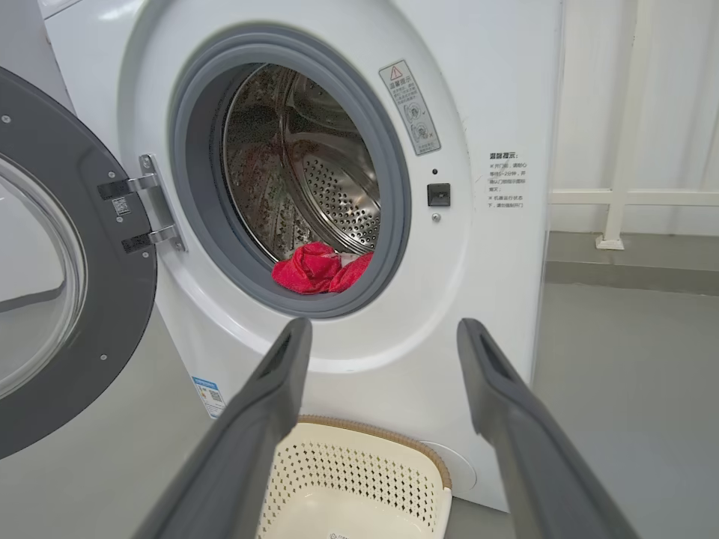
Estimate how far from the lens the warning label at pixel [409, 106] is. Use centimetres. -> Its depth is about 31.8 centimetres.
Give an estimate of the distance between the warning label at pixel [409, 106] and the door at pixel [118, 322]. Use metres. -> About 0.450 metres, straight-line.
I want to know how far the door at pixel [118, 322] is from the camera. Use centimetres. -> Its depth is about 48.5 centimetres.
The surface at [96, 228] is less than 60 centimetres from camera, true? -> yes
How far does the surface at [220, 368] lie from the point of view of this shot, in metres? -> The camera is 0.617 metres from the surface at [220, 368].
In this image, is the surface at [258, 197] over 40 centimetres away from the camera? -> yes
